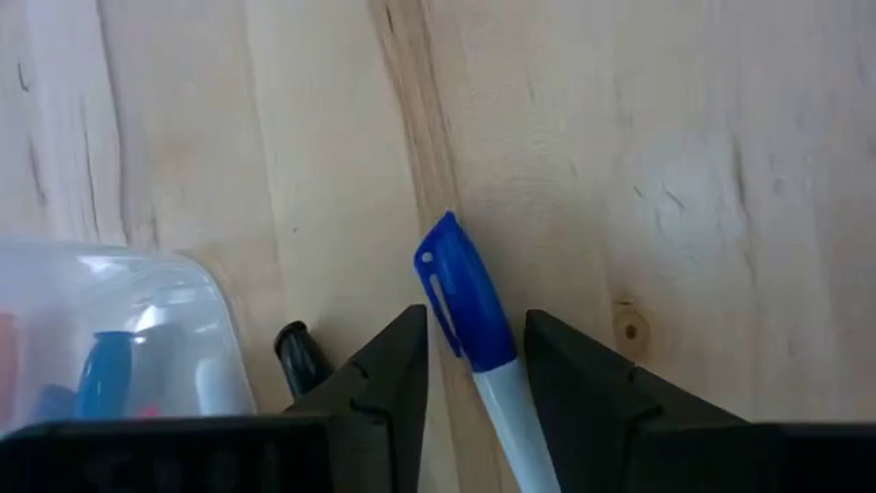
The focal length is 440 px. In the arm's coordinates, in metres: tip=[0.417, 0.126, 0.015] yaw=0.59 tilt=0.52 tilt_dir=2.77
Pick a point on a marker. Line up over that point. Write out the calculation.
Marker: at (466, 322)
Spot straight below the gripper: (482, 327)
Error right in the image ≈ -0.001 m
Error up in the image ≈ 0.002 m
Image right, in the arm's axes = (cos(yaw), sin(yaw)) = (cos(0.59), sin(0.59)) = (0.831, 0.556)
Image up, in the arm's axes = (-sin(yaw), cos(yaw)) = (-0.556, 0.831)
Move = error right × image right + error up × image up = -0.001 × (0.831, 0.556) + 0.002 × (-0.556, 0.831) = (-0.002, 0.001) m
Target = tip + move = (0.417, 0.126) + (-0.002, 0.001) = (0.415, 0.127) m
Distance to move = √((-0.002)² + 0.001²) = 0.002 m
Lined up before moving (within 0.02 m)? 0.002 < 0.02, so yes
